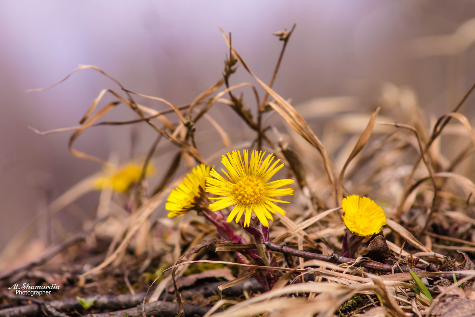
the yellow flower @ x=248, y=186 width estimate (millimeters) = 27
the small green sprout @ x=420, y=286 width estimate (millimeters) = 3
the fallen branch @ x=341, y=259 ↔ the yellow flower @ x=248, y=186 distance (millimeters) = 40
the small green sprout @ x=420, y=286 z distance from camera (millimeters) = 92
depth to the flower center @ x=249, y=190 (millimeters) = 98
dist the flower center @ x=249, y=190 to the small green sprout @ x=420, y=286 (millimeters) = 57
